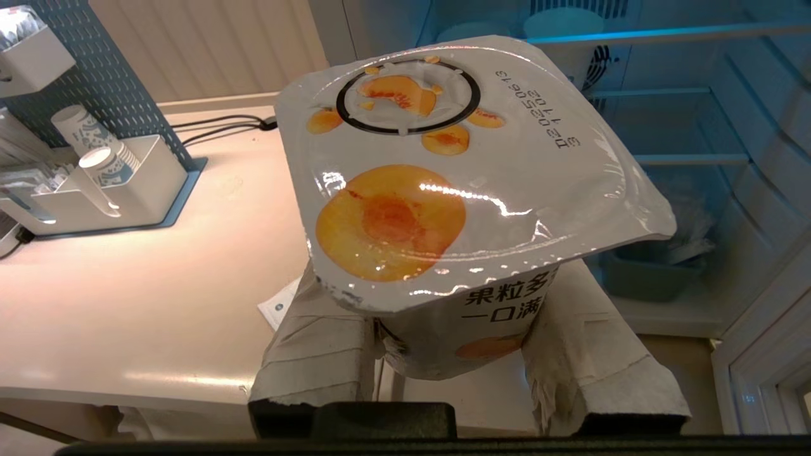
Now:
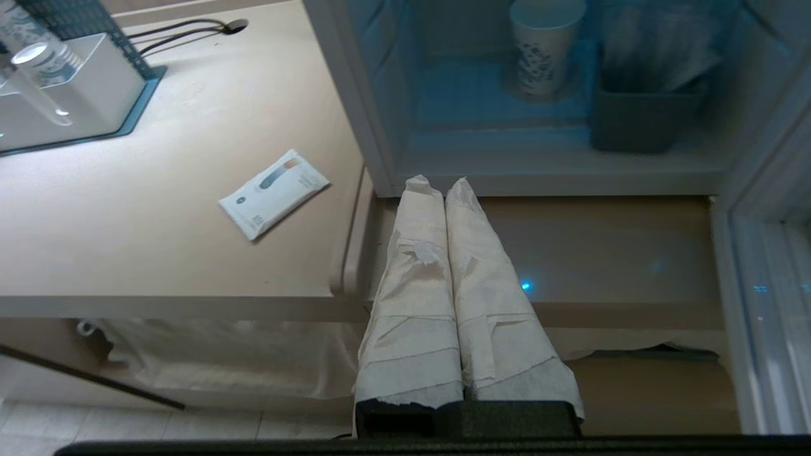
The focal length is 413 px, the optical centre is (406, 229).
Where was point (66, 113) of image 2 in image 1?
[117, 206]
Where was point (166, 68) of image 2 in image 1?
[207, 160]
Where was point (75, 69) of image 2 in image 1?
[132, 171]
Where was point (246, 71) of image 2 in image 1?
[282, 171]
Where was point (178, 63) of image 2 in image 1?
[218, 155]
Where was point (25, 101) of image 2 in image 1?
[83, 197]
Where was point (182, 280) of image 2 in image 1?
[222, 386]
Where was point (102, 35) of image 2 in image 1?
[157, 137]
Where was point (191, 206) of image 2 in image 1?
[230, 307]
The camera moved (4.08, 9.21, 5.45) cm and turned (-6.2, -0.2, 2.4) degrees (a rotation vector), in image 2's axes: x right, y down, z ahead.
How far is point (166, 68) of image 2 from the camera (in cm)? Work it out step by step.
Same point in image 1: (207, 160)
Lens distortion: small
With the camera's turn undone = (207, 160) rotated by (6.2, 0.2, -2.4) degrees = (200, 122)
Shift in y = 122 − 68 = 54 px
Pixels from centre = 122 − 229 = -107 px
Depth = (focal length × move down − pixels from centre × move ahead) ÷ shift = (413 × 9.21 − (-107) × 5.45) ÷ 54 = (3803.73 − (-583.15)) ÷ 54 = 4386.88 ÷ 54 = 81.2 cm
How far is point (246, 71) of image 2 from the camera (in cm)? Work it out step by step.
Same point in image 1: (282, 171)
Lens distortion: small
With the camera's turn undone = (282, 171) rotated by (6.2, 0.2, -2.4) degrees = (278, 130)
Shift in y = 130 − 71 = 59 px
Pixels from centre = 130 − 229 = -99 px
Depth = (focal length × move down − pixels from centre × move ahead) ÷ shift = (413 × 9.21 − (-99) × 5.45) ÷ 59 = (3803.73 − (-539.55)) ÷ 59 = 4343.28 ÷ 59 = 73.6 cm
